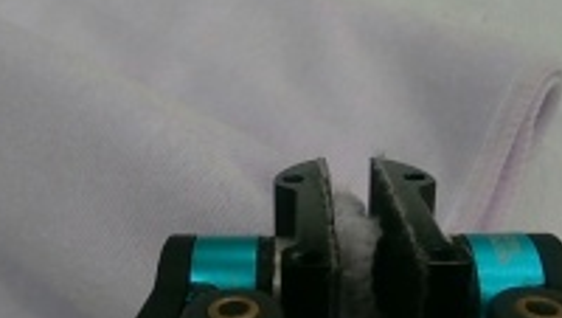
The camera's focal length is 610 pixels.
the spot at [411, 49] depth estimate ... 197 millimetres.
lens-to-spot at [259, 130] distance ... 190 millimetres.
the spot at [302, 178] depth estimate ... 100 millimetres.
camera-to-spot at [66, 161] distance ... 163 millimetres.
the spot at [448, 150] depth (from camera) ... 174 millimetres.
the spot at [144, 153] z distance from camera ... 153 millimetres.
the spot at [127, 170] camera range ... 154 millimetres.
